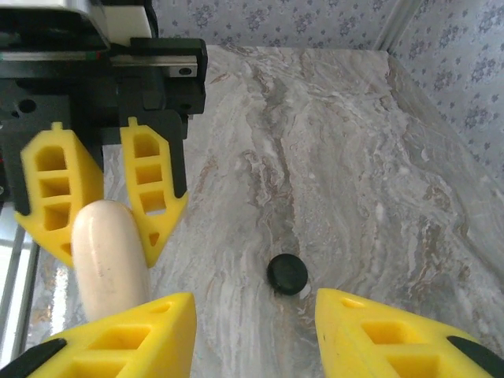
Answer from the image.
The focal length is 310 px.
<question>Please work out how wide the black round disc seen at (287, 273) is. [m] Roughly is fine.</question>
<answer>0.05 metres.</answer>
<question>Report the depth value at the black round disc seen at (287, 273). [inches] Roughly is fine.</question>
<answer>14 inches.</answer>
